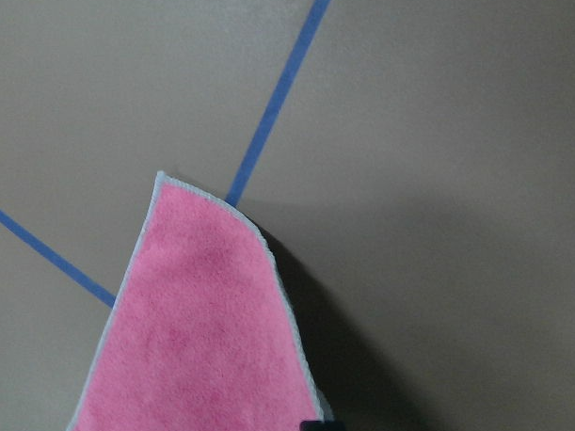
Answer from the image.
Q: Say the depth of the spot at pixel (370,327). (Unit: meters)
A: 0.261m
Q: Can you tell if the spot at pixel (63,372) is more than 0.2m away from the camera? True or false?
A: true
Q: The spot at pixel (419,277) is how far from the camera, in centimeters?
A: 24.9cm
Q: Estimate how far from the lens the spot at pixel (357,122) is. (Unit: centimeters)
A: 26.4cm
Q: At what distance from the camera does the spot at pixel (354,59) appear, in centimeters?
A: 26.5cm
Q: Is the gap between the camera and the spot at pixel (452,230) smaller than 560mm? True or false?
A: true
